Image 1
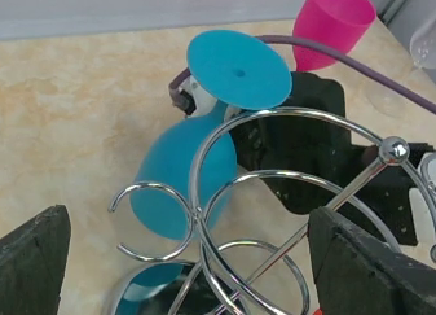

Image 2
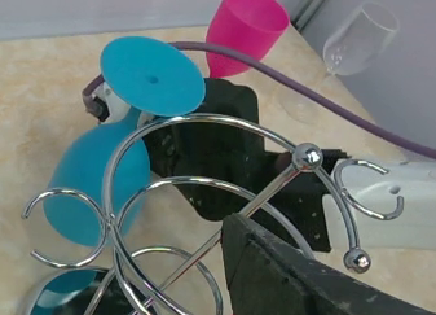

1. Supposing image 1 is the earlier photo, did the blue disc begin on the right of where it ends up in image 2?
yes
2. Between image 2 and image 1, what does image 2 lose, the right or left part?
left
